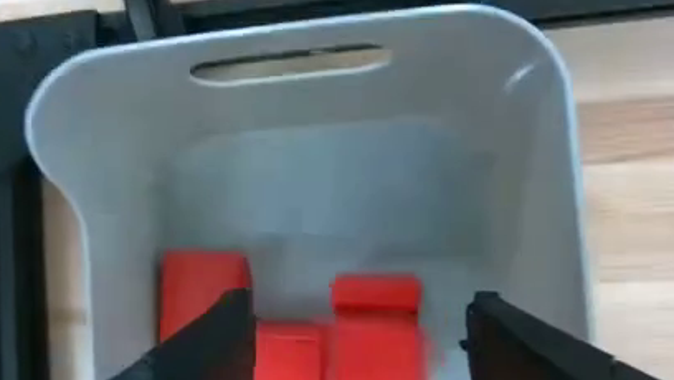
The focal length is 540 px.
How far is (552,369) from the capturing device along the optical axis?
0.073 metres

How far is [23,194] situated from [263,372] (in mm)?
123

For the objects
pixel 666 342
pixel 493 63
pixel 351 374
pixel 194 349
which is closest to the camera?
pixel 194 349

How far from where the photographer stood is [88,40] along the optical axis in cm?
20.2

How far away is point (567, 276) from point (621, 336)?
3.47 inches

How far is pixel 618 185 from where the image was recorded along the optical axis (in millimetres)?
204

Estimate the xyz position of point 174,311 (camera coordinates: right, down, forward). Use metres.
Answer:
(-0.059, 0.044, 0.188)

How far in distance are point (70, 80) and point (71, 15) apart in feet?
0.257

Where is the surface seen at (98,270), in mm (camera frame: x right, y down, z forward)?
(-74, 25, 161)

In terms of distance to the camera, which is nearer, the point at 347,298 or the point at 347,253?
the point at 347,298

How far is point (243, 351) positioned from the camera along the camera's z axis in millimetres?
89

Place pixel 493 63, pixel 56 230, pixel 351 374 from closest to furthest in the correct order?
pixel 493 63
pixel 351 374
pixel 56 230

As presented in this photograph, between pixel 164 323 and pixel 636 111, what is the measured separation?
0.191 metres

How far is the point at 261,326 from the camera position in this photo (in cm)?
18.5

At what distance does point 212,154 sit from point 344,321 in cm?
8.8

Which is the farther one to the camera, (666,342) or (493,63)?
(666,342)

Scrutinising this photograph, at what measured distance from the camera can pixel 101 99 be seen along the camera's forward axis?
155 mm

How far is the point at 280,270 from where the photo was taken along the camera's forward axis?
20.9cm

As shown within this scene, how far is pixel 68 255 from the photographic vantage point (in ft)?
0.719

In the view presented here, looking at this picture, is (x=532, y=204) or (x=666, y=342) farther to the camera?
(x=666, y=342)

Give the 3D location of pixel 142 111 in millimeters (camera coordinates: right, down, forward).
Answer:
(-64, -26, 173)

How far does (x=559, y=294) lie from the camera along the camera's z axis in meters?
0.138
